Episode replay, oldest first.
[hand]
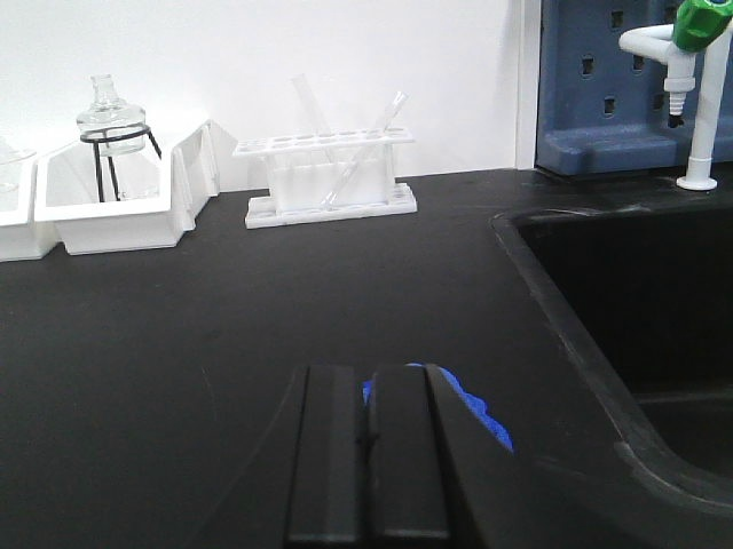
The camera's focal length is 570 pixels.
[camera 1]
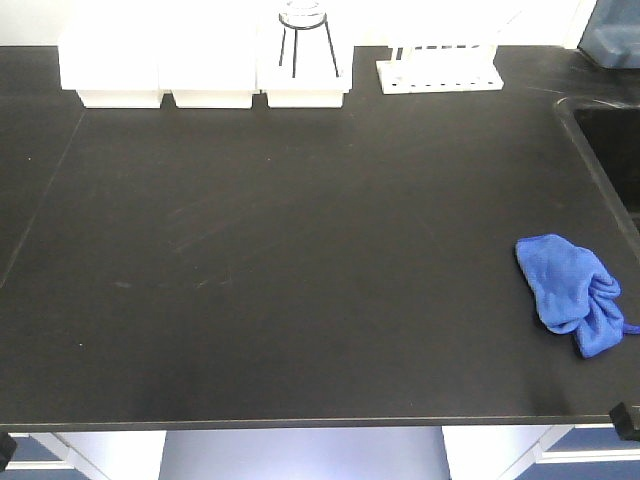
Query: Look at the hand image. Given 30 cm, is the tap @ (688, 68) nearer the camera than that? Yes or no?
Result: No.
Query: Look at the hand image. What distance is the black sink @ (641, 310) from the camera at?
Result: It's 69.1 cm away.
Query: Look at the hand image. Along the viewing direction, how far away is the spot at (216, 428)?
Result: Somewhere near 37.6 cm.
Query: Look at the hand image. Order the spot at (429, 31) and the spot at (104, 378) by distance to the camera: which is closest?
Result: The nearer one is the spot at (104, 378).
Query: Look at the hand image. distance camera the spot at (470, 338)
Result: The camera is 44.7 cm from the spot at (470, 338).
